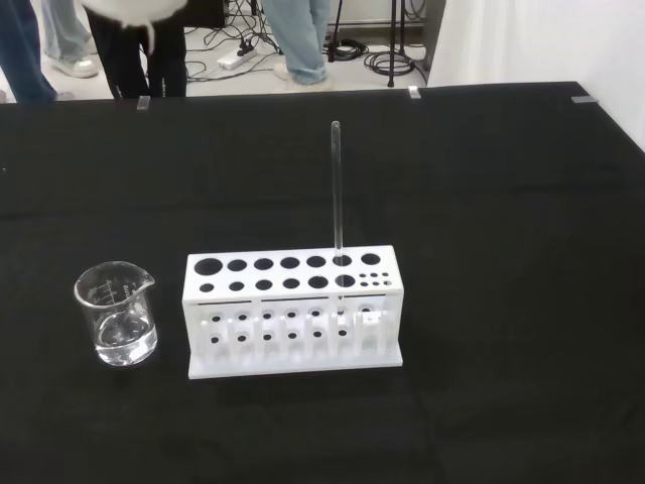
From the camera's viewpoint, the farther of the spot at <20, 146> and the white test tube rack located at <292, 312> is the spot at <20, 146>.
The distance from the camera to the spot at <231, 447> comes out to 23.4 inches.
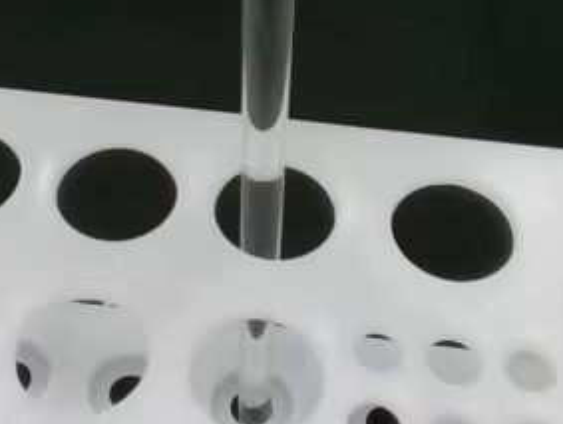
The distance from the camera to the spot at <168, 325> comes out to 7.9 inches.
